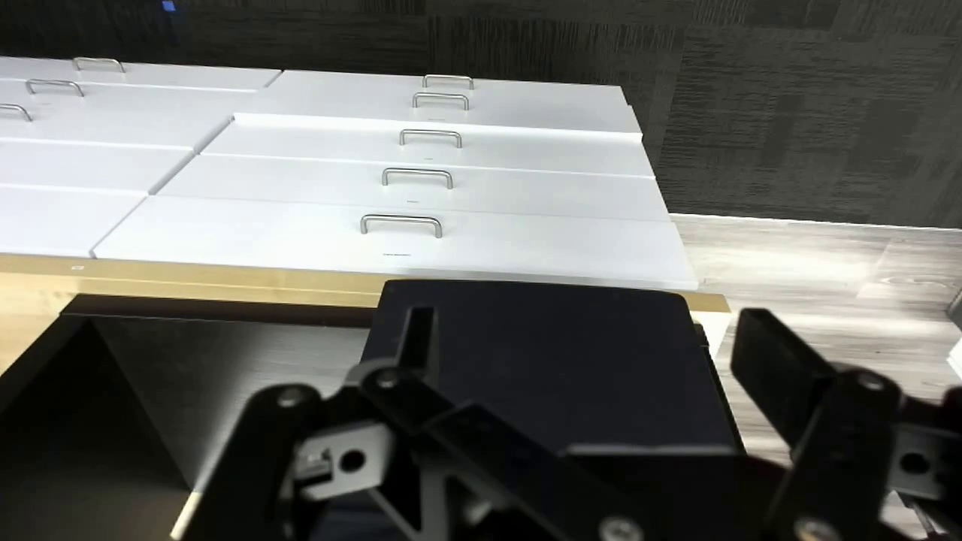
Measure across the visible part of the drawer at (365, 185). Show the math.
Real span ≈ 77.5 cm
Edge pixels: (174, 176), (662, 201)
Span in pixels = √((662 - 174)² + (201 - 176)²) = 489 px
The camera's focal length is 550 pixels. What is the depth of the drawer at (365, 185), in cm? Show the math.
Depth = focal length · real span / span in pixels = 550 · 77.5 / 489 = 87.2 cm
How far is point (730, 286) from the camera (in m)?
1.793
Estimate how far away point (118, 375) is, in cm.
71.0
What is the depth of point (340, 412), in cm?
11.3
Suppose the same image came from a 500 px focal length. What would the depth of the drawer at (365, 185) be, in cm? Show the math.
Depth = focal length · real span / span in pixels = 500 · 77.5 / 489 = 79.2 cm
